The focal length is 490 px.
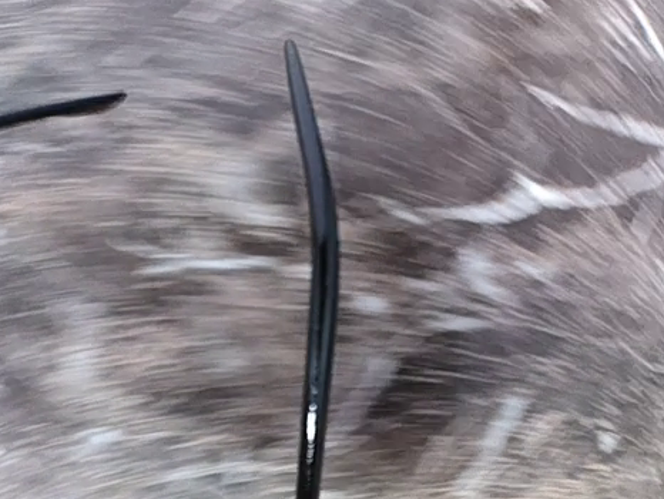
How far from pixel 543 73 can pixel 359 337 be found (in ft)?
0.463

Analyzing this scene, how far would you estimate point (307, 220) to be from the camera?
18.1cm

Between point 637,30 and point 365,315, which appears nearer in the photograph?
point 365,315

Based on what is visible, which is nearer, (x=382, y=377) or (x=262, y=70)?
(x=382, y=377)

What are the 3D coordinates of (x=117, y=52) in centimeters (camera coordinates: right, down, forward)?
(-9.7, -9.3, 19.8)

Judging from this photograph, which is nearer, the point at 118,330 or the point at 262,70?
the point at 118,330

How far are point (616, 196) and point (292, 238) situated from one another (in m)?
0.137

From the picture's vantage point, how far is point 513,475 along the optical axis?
0.529 ft

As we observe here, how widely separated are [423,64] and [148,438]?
186 millimetres

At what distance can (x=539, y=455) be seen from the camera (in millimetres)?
163

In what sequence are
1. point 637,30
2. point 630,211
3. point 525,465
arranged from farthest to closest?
point 637,30, point 630,211, point 525,465

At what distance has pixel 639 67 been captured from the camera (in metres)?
0.199

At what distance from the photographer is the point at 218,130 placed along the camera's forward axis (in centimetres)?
18.9

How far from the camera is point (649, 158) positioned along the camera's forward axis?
0.618 feet

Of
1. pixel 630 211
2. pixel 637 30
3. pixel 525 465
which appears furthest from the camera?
pixel 637 30

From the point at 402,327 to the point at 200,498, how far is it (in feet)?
0.322

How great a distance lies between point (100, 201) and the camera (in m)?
0.183

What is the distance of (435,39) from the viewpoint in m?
0.199

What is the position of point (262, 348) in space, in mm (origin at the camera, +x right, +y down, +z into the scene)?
(-25, 35, 171)

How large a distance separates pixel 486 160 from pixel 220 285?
11.4cm

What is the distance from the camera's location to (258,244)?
179 mm

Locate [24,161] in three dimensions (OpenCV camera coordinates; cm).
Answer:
(-13.7, -4.1, 18.7)

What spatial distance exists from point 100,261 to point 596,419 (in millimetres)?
206
